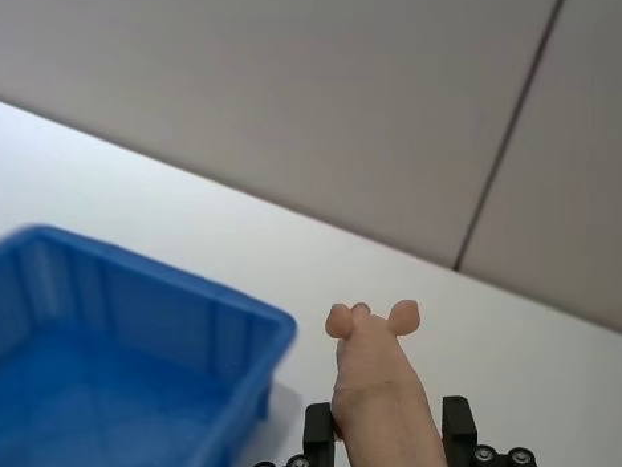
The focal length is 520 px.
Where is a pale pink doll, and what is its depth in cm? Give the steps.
Position in the image: (381, 401)
Endpoints: (338, 432), (430, 410)
Span in pixels = √((430 - 338)² + (432 - 410)²) = 95 px
Physical span ≈ 2.9 cm
Depth = focal length × physical span / span in pixels = 520 × 2.9 / 95 = 15.9 cm
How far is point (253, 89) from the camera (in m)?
0.490
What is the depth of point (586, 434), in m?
0.390
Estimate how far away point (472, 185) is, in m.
0.472
